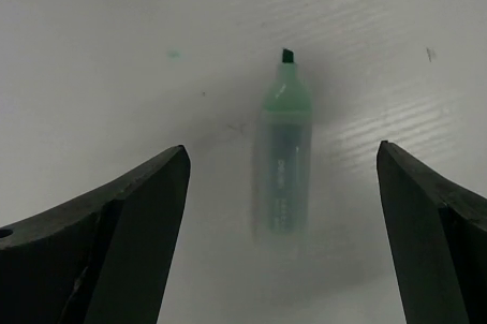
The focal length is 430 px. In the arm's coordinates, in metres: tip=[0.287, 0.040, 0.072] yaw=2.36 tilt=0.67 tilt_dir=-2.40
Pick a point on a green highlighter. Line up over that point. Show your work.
Green highlighter: at (284, 128)
Where the gripper would land: (282, 120)
Error right in the picture ~ 0.001 m
Error up in the picture ~ -0.004 m
Picture right, in the arm's axes = (cos(yaw), sin(yaw)) = (cos(2.36), sin(2.36)) = (-0.710, 0.704)
Picture up, in the arm's axes = (-sin(yaw), cos(yaw)) = (-0.704, -0.710)
Move = error right * picture right + error up * picture up = 0.001 * (-0.710, 0.704) + (-0.004) * (-0.704, -0.710) = (0.002, 0.004) m
New position = tip + move = (0.287, 0.040) + (0.002, 0.004) = (0.289, 0.044) m
Distance to move = sqrt(0.002**2 + 0.004**2) = 0.004 m
Lined up to begin with (within 0.02 m)? 0.004 < 0.02, so yes
